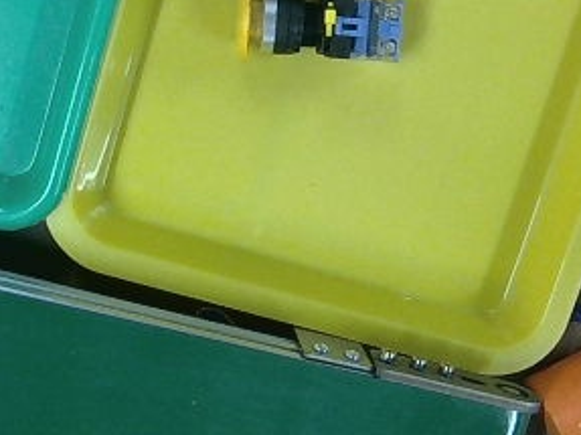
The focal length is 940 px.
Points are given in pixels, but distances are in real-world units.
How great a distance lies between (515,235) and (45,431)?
249 mm

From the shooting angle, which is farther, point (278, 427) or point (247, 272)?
point (247, 272)

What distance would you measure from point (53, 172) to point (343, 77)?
148 mm

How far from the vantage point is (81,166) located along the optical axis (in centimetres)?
44.4

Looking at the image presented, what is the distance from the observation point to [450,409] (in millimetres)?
430

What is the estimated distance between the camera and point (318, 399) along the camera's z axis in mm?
426

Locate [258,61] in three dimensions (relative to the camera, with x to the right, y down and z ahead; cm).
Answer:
(-1.6, -7.7, 46.2)

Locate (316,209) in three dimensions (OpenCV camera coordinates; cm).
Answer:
(1.3, -0.4, 47.6)

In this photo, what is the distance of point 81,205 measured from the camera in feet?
1.47

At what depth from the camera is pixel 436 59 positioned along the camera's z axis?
465 millimetres

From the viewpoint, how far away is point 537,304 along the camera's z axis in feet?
1.54

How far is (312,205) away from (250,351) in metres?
0.09

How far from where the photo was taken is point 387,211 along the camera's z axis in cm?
47.8

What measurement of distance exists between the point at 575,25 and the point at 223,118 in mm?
183

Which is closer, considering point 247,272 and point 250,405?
point 250,405

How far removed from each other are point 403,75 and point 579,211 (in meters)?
0.11

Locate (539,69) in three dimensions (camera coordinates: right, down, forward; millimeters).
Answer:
(126, -75, 468)

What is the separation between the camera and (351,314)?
45.6cm

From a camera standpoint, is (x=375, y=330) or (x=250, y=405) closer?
(x=250, y=405)

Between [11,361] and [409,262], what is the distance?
0.658ft

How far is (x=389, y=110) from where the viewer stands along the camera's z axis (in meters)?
0.47
